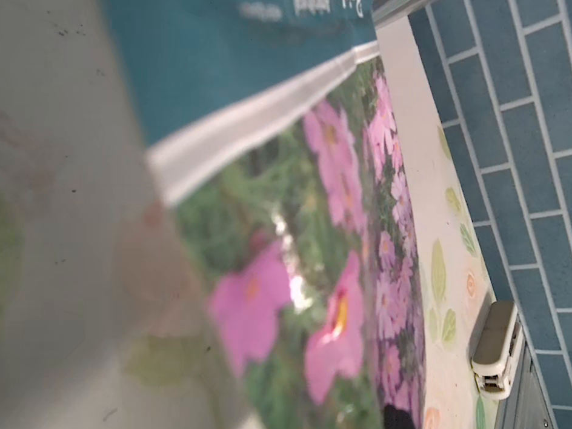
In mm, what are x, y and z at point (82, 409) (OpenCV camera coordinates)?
(-56, 52, 139)

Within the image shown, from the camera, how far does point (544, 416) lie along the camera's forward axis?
20.14 inches

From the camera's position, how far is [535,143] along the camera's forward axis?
388 mm

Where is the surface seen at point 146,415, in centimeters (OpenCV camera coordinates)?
(-4.2, 6.0, 15.0)

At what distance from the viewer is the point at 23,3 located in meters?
0.141

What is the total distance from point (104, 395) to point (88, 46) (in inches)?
4.12

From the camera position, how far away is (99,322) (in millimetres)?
143

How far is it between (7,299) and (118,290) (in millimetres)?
27

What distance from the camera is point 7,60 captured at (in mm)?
137

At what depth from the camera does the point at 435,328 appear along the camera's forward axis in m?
0.314

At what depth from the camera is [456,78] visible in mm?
409

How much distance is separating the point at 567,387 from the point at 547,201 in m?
0.267

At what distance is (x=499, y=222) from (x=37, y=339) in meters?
0.457

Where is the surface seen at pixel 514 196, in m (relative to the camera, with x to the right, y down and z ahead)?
(0.266, -0.018, 0.428)

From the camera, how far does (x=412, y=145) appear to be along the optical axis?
0.330 metres

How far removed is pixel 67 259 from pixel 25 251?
10 mm

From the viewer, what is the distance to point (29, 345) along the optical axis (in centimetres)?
13.2

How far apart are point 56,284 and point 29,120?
1.79 inches
